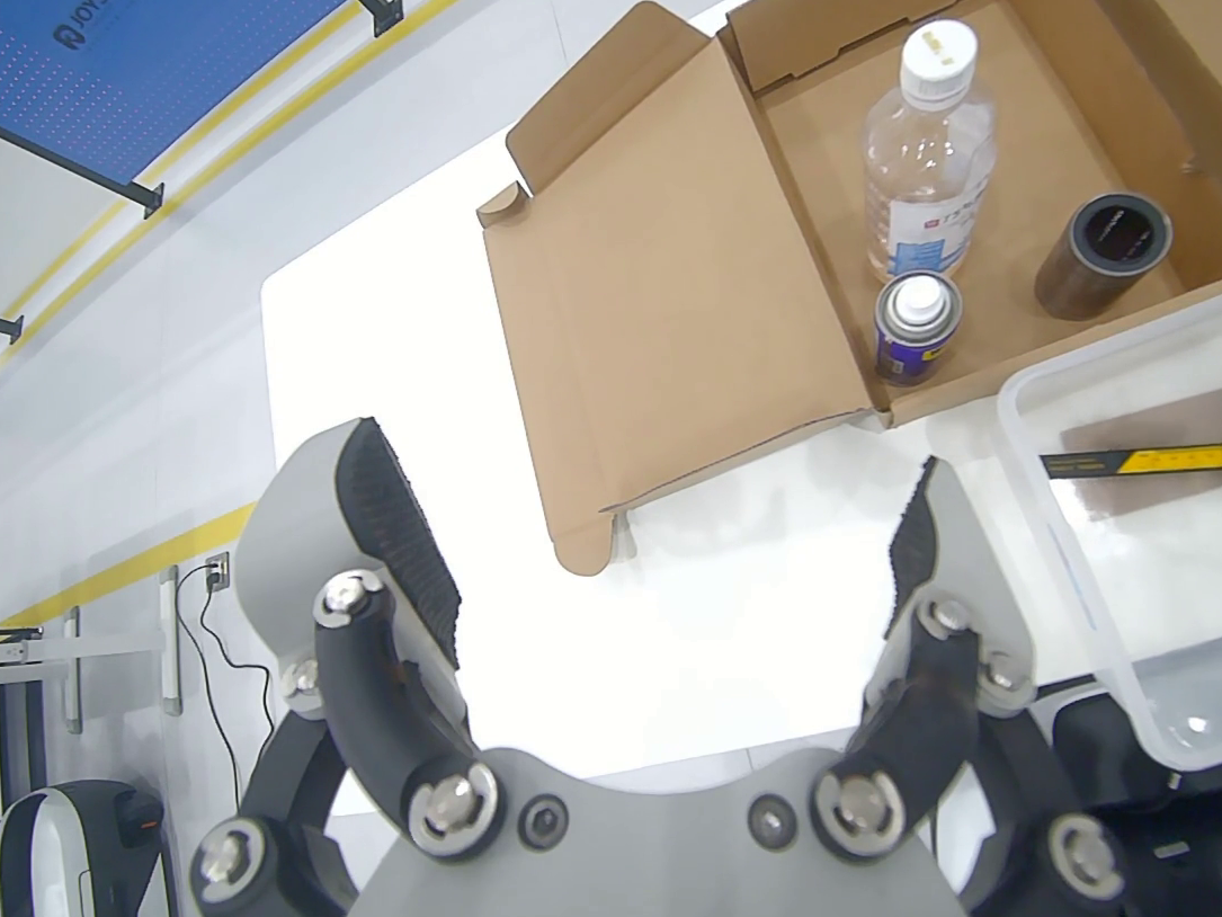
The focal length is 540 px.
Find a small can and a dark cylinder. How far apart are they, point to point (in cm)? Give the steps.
Small can: at (918, 311), depth ≈ 28.0 cm
Dark cylinder: at (1113, 240), depth ≈ 29.9 cm
Gap across the image ≈ 13.5 cm
Depth gap = 29.9 − 28.0 = 1.9 cm
Total distance = √(gap across the image² + depth gap²) = √(13.5² + 1.9²) = 13.6 cm
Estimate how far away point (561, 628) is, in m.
0.44
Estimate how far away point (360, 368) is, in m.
0.55
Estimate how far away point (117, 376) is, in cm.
211.9
